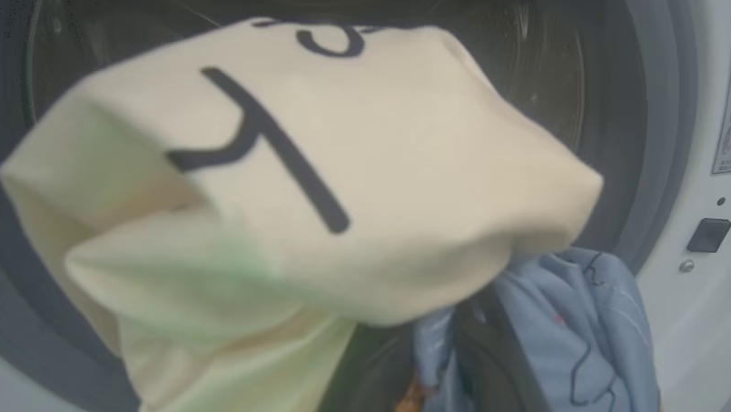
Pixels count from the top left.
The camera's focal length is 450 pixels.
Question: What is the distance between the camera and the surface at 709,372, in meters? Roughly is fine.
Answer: 0.26 m.

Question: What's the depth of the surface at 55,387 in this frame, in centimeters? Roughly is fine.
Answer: 22 cm.

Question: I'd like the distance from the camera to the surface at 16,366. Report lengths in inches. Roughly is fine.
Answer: 8 in.

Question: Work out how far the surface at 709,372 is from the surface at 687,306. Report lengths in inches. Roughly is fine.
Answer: 2 in.

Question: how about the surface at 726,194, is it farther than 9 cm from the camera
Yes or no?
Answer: Yes.

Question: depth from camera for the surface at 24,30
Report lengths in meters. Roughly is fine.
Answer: 0.17 m.

